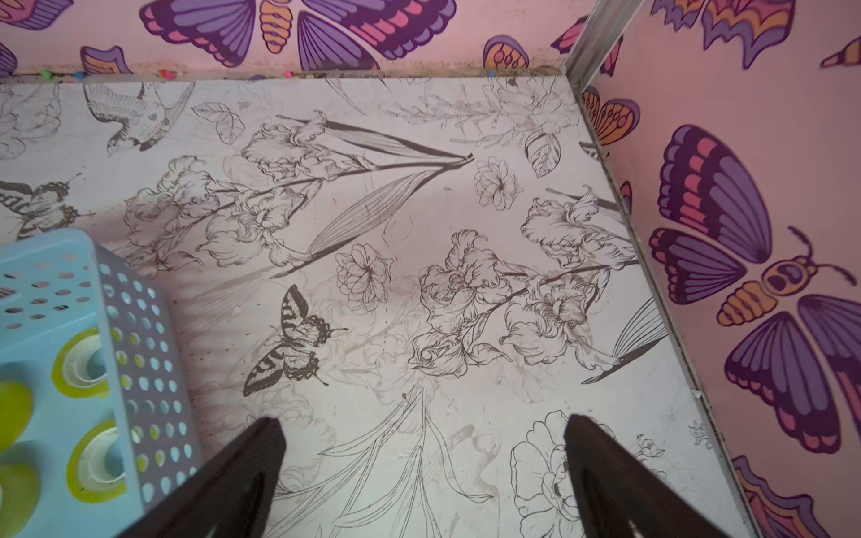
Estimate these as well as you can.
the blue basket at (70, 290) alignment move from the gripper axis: 11 inches to the left / 1 inch down.
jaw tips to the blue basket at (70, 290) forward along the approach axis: 5 inches.
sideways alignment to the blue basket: 11 inches to the left.
